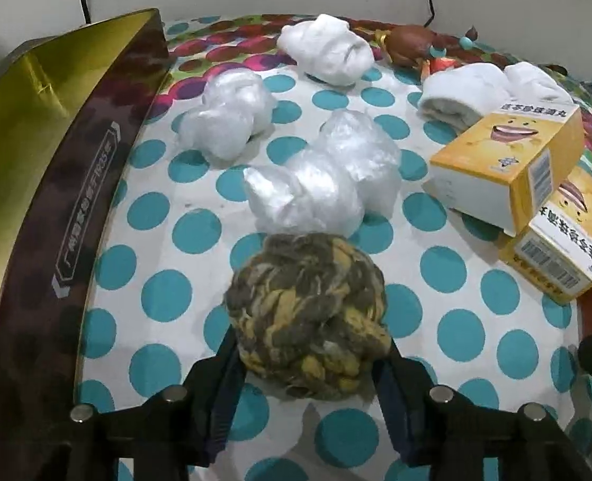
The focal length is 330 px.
- the braided yarn ball located at 307,333 or the spot at pixel 279,69 in front: braided yarn ball located at 307,333
- more remote of the spot at pixel 171,183 and the spot at pixel 243,430: spot at pixel 171,183
- the spot at pixel 501,383 depth from viewpoint (cm): 11
